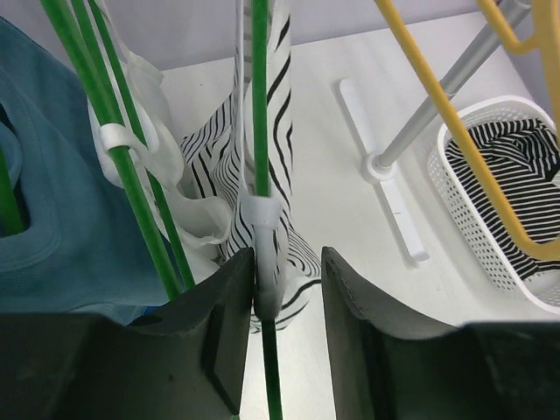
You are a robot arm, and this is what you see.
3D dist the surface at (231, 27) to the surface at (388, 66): 0.322 meters
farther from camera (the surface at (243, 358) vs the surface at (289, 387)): The surface at (289, 387)
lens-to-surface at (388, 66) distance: 0.695 meters
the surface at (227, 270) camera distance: 0.111 meters
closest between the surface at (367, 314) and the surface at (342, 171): The surface at (367, 314)
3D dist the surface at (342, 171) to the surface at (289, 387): 0.365 meters
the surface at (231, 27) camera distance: 0.598 meters
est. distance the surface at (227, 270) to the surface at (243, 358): 0.034 meters
